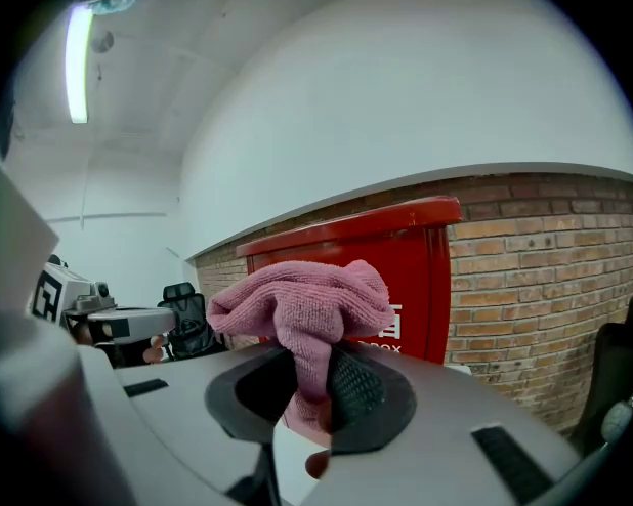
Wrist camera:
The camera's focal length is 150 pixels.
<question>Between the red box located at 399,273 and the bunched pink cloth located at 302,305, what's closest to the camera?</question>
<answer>The bunched pink cloth.</answer>
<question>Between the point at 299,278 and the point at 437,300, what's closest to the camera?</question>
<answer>The point at 299,278.</answer>
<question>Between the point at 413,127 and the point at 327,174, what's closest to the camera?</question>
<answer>The point at 413,127.</answer>
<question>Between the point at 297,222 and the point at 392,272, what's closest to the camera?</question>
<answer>The point at 392,272.</answer>
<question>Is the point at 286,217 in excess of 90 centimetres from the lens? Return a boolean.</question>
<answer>False</answer>
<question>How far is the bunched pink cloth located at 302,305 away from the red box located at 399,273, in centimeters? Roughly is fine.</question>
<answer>They're about 11 centimetres apart.</answer>
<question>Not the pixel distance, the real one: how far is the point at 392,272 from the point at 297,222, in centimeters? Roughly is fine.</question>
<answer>Around 68 centimetres.</answer>
